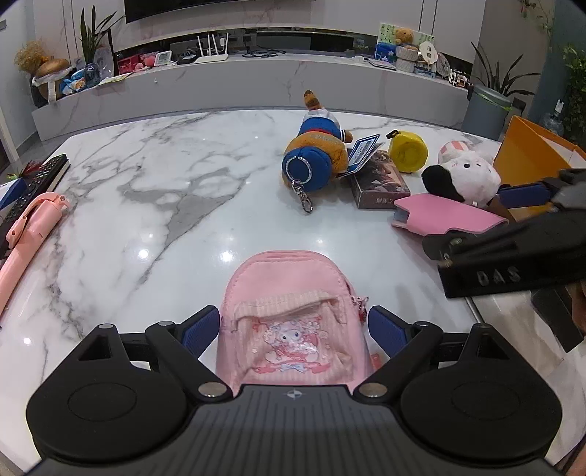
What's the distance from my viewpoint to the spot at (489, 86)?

1.31 m.

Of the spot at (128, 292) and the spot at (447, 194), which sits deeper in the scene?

The spot at (447, 194).

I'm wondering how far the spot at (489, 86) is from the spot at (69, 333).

2.29 m.

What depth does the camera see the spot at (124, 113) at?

1.43 m.

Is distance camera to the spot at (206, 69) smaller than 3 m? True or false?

True.

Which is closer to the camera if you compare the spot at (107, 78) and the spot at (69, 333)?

The spot at (69, 333).

